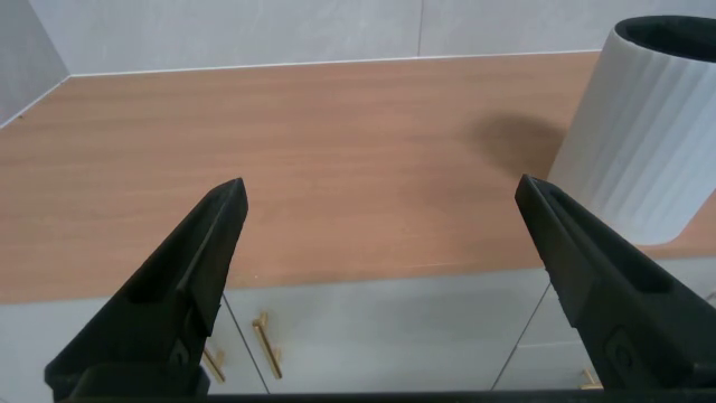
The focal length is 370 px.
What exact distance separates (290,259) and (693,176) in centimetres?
41.2

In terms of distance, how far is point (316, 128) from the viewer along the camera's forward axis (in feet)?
2.011

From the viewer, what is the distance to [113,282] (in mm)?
386

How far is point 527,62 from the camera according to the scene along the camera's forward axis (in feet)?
2.731

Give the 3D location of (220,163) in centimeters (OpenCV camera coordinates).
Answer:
(-20.4, -6.5, 54.2)

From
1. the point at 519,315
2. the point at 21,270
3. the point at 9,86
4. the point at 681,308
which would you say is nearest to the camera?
the point at 681,308

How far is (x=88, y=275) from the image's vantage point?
393 millimetres

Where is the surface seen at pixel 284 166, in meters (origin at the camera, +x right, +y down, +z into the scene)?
(-0.107, -0.061, 0.536)

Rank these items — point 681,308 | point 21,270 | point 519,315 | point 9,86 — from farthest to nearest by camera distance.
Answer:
point 9,86, point 519,315, point 21,270, point 681,308

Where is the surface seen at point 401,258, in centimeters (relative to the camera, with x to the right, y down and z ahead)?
(4.9, 5.6, 40.8)

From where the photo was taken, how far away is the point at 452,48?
0.837m

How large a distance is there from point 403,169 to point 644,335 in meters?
0.462

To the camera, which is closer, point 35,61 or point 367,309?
point 367,309

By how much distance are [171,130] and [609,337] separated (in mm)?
670

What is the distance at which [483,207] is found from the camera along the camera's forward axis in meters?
0.468

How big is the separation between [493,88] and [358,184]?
0.404 m

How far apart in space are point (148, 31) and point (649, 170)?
0.884m

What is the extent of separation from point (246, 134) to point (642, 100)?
1.709ft

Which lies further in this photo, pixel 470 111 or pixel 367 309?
pixel 470 111

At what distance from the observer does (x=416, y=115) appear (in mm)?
644

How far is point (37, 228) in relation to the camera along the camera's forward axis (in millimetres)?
447

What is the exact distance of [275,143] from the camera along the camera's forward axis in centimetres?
57.9
